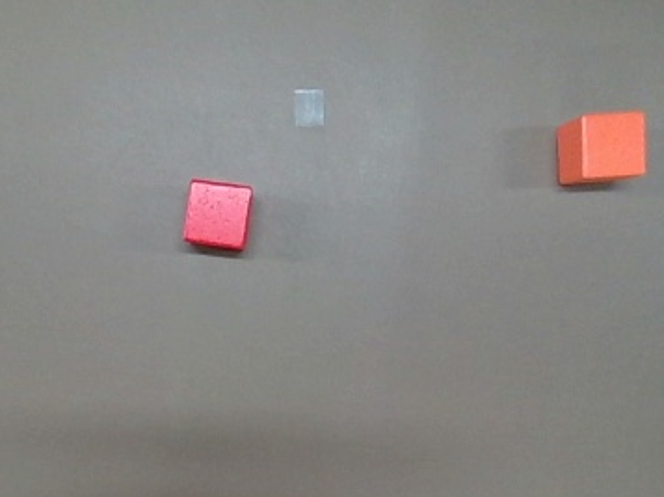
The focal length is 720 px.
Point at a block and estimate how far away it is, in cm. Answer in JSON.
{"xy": [601, 146], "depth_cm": 56.5}
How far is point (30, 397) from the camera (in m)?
0.64
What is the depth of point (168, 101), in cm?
60.8
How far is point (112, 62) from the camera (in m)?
0.60
